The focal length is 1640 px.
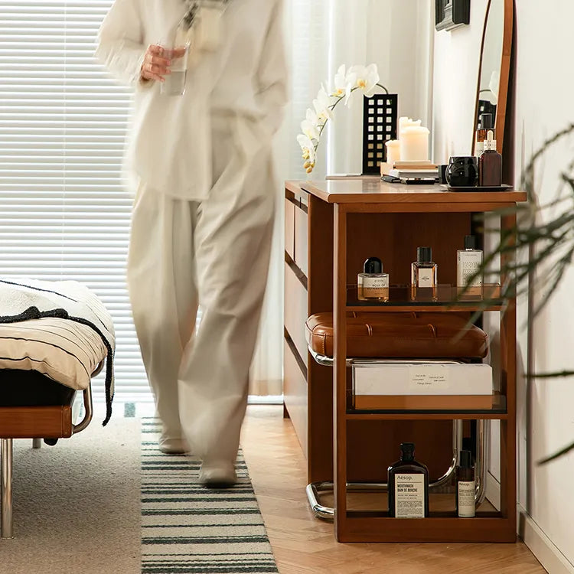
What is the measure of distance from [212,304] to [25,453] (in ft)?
3.08

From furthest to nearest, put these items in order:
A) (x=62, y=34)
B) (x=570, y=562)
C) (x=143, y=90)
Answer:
(x=62, y=34) > (x=143, y=90) > (x=570, y=562)

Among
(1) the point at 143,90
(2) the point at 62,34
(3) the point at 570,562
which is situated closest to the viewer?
(3) the point at 570,562

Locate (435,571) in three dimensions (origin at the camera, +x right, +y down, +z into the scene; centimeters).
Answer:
(32, 61, 354)

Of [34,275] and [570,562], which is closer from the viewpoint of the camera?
[570,562]

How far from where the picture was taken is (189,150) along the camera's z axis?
15.1 feet

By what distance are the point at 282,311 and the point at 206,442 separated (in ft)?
6.68

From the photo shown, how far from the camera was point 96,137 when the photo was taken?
665 centimetres

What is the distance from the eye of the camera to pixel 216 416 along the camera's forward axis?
4.51m

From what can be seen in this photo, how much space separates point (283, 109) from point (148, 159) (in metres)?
0.42

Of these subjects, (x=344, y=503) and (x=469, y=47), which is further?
(x=469, y=47)

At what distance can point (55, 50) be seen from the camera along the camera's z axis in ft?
21.4

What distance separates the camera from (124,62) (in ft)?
15.3

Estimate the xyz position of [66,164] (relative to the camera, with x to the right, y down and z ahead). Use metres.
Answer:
(-0.89, -0.49, 6.65)

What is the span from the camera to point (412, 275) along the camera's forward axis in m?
3.96

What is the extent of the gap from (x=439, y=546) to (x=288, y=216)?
2.19 m

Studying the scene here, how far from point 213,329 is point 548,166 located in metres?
1.31

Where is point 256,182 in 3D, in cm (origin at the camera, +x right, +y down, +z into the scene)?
(-9, -29, 452)

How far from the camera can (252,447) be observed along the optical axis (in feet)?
17.8

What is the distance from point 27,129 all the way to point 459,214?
8.79ft

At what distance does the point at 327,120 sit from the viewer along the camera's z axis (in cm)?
570

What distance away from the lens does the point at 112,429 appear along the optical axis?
5682 mm

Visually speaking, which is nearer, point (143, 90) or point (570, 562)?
point (570, 562)
